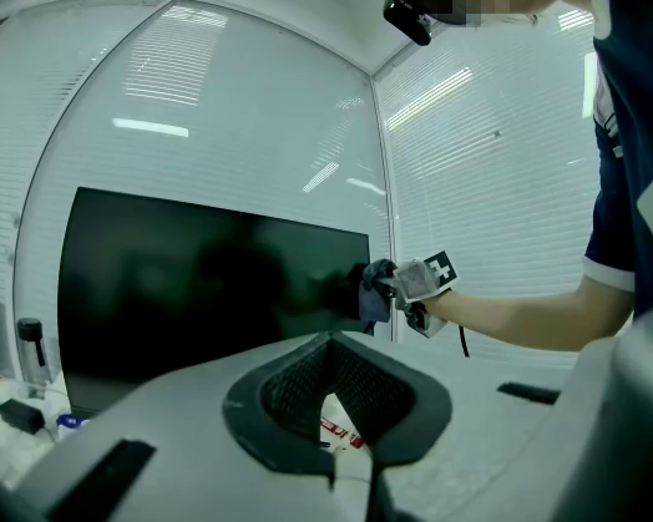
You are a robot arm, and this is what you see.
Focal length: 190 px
Is it the surface at (253, 136) or the surface at (433, 89) that's farther from the camera?

the surface at (433, 89)

How far from the camera would you say the surface at (328, 308) is?

38.8 centimeters

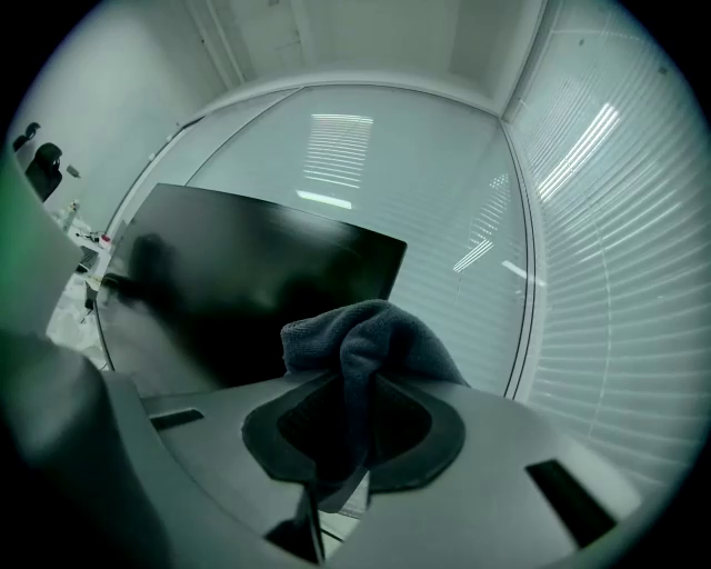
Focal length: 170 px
Is it the surface at (247, 198) or the surface at (450, 290) that's farther from the camera?

the surface at (450, 290)

How far from the camera would you say the surface at (282, 296) is?

13.0 centimeters

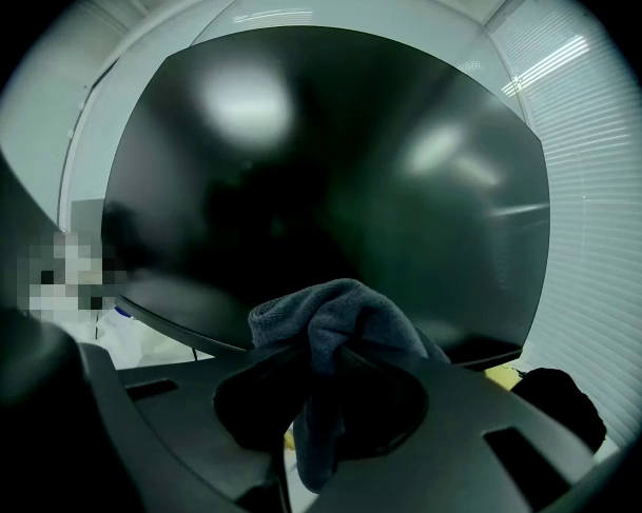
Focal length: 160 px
How far from the camera would you say the surface at (216, 126) is?

9.1 centimeters

